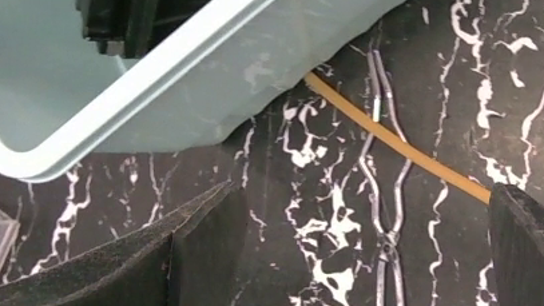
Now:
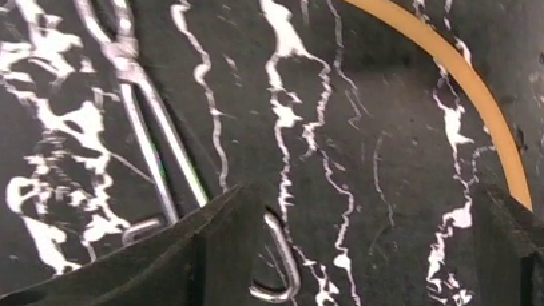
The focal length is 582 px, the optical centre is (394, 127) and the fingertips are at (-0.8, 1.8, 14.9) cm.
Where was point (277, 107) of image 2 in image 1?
[479, 301]
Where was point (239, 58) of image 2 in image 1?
[463, 262]
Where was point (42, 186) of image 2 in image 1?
out of view
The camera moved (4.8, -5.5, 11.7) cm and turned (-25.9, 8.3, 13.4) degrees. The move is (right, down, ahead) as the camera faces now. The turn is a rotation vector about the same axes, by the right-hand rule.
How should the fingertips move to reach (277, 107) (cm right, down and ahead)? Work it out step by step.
Same point in image 1: (479, 301)
Lens distortion: small
Corrected for the turn = (479, 301) rotated by (25.9, -8.3, -13.4) degrees = (398, 20)
Shift in x = 398 - 277 = 121 px
Pixels from centre = 398 - 394 = 4 px
Depth = (focal length * move right - pixels from centre * move ahead) / shift = (582 * 4.8 - 4 * 11.7) / 121 = (2793.6 - 46.8) / 121 = 2746.8 / 121 = 22.7 cm
Right of the camera = (x - centre x) * depth / focal length = (277 - 394) * 22.7 / 582 = -4.6 cm
Down from the camera = (y - centre y) * depth / focal length = (107 - 127) * 22.7 / 582 = -0.8 cm
Offset = (right, down, depth) - fingertips = (-4.6, -0.8, 22.7) - (-0.8, 1.8, 14.9) = (-3.8, -2.6, 7.8) cm
Between the fingers? no
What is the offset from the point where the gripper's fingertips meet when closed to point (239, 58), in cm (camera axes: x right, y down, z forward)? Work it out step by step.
Same point in image 1: (463, 262)
Lens distortion: small
Corrected for the turn = (463, 262) rotated by (25.9, -8.3, -13.4) degrees = (376, -13)
Shift in x = 376 - 239 = 137 px
Pixels from centre = 376 - 394 = -18 px
Depth = (focal length * move right - pixels from centre * move ahead) / shift = (582 * 4.8 - (-18) * 11.7) / 137 = (2793.6 - (-210.6)) / 137 = 3004.2 / 137 = 21.9 cm
Right of the camera = (x - centre x) * depth / focal length = (239 - 394) * 21.9 / 582 = -5.8 cm
Down from the camera = (y - centre y) * depth / focal length = (58 - 127) * 21.9 / 582 = -2.6 cm
Offset = (right, down, depth) - fingertips = (-5.8, -2.6, 21.9) - (-0.8, 1.8, 14.9) = (-5.0, -4.4, 7.0) cm
Between the fingers? no
